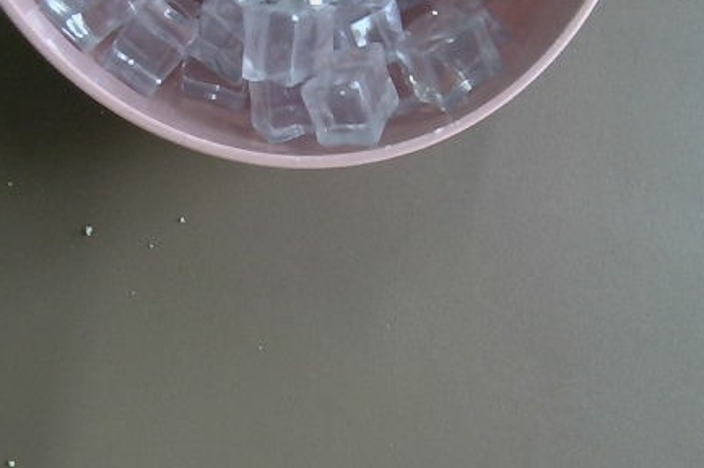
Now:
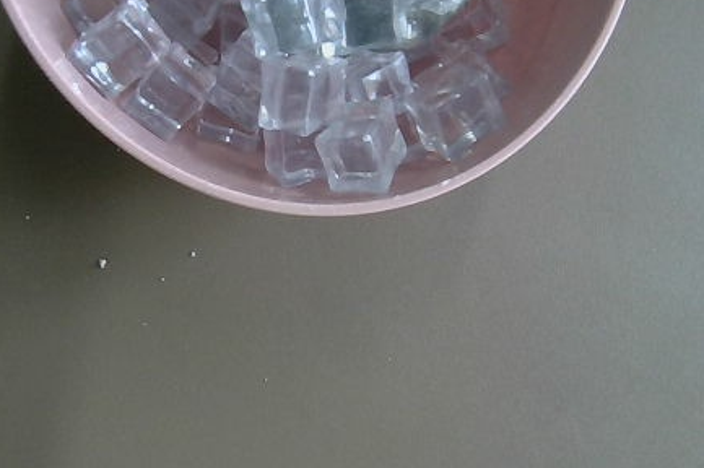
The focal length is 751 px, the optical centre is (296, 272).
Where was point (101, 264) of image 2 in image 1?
[87, 231]
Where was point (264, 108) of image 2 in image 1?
[247, 58]
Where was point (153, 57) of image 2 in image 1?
[130, 6]
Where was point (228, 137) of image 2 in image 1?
[214, 94]
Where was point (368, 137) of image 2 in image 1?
[356, 84]
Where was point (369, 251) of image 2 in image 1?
[365, 214]
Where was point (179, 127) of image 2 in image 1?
[160, 82]
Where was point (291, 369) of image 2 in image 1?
[287, 338]
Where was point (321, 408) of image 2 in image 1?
[318, 378]
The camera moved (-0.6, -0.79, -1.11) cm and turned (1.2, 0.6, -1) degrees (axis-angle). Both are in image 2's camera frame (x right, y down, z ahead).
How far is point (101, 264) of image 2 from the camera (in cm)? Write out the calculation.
Match in image 1: (87, 231)
Lens distortion: small
Without the rotation = (87, 231) rotated by (-1.2, -0.6, 1) degrees = (79, 243)
Shift in x = 79 - 101 = -22 px
Pixels from centre = 79 - 296 = -217 px
Depth = (focal length · move right - pixels from centre · move ahead) / shift = (751 · (-0.6) - (-217) · (-1.11)) / (-22) = (-450.6 - 240.87) / (-22) = -691.47 / (-22) = 31.4 cm
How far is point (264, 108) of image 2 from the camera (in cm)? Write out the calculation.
Match in image 1: (247, 58)
Lens distortion: small
Without the rotation = (247, 58) rotated by (-1.2, -0.6, 1) degrees = (243, 74)
Shift in y = 74 - 108 = -34 px
Pixels from centre = 74 - 272 = -198 px
Depth = (focal length · move down - pixels from centre · move ahead) / shift = (751 · (-0.79) - (-198) · (-1.11)) / (-34) = (-593.29 - 219.78) / (-34) = -813.07 / (-34) = 23.9 cm
